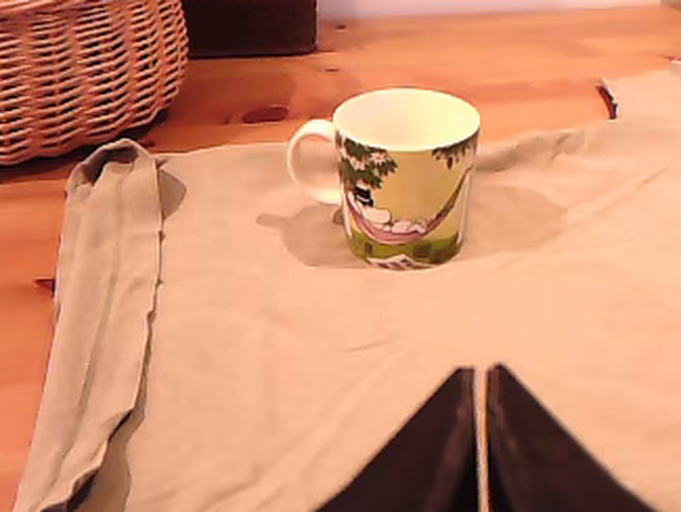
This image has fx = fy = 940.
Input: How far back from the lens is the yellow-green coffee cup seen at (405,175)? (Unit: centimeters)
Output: About 49.7 centimeters.
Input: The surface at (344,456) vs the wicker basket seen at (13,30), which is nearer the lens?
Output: The surface at (344,456).
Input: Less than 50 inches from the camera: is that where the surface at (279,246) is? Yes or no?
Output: Yes.
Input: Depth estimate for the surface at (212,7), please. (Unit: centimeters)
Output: About 79.8 centimeters.
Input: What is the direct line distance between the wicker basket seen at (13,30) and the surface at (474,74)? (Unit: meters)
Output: About 0.369 meters.
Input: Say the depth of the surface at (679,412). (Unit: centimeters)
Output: About 42.8 centimeters.
